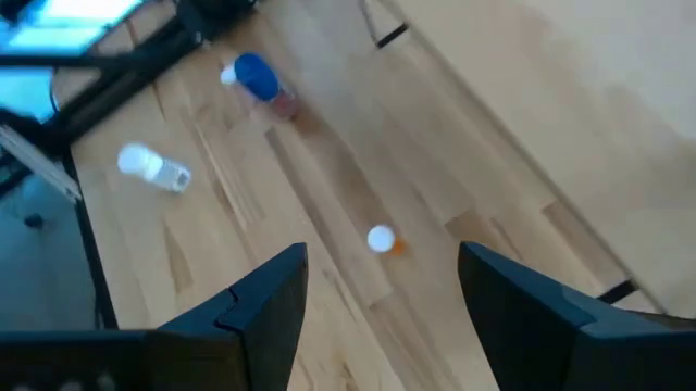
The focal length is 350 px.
| the small orange white-capped vial @ (x=380, y=239) distance along gripper axis (inches) | 8.8 |
